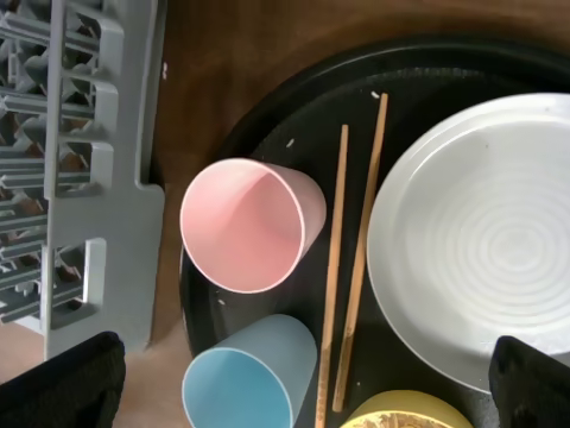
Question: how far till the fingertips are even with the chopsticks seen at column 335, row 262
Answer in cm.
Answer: 17.4 cm.

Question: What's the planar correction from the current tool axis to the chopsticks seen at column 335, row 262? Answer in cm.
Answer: It's 2.1 cm to the right and 8.1 cm down in the gripper's frame.

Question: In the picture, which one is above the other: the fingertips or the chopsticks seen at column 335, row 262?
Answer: The chopsticks seen at column 335, row 262 appears above the fingertips in the picture.

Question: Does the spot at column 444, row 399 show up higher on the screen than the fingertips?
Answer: No.

